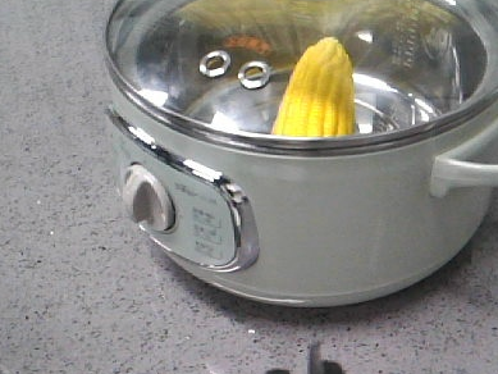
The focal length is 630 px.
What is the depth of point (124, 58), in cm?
35.4
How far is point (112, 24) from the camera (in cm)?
36.8
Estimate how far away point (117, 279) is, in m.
0.41
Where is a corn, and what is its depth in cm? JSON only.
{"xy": [318, 100], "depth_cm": 38.9}
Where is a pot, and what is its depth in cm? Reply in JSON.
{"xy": [281, 219], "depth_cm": 31.5}
